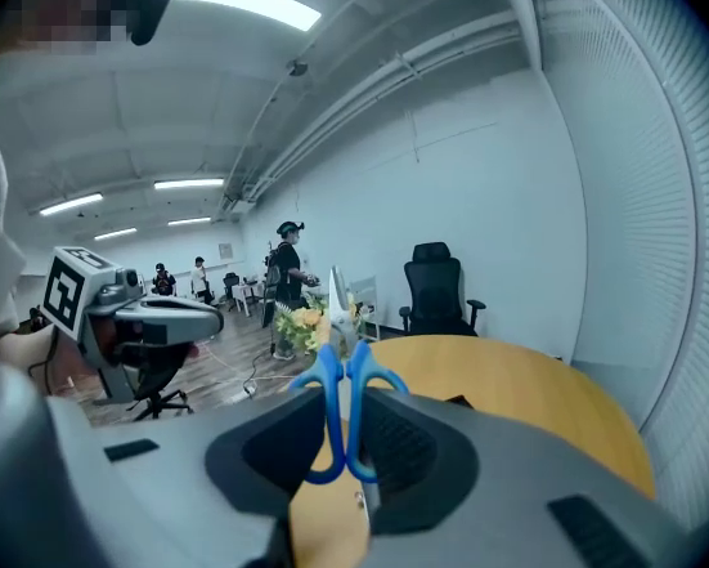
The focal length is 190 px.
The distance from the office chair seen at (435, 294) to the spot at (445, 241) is 55 cm.
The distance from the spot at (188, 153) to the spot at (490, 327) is 541 cm.
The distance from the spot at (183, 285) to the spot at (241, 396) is 555 cm.
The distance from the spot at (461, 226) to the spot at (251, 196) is 424 cm.
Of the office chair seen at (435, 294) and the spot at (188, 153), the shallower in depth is the office chair seen at (435, 294).
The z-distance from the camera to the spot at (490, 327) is 164 cm.
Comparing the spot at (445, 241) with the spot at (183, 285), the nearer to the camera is the spot at (445, 241).
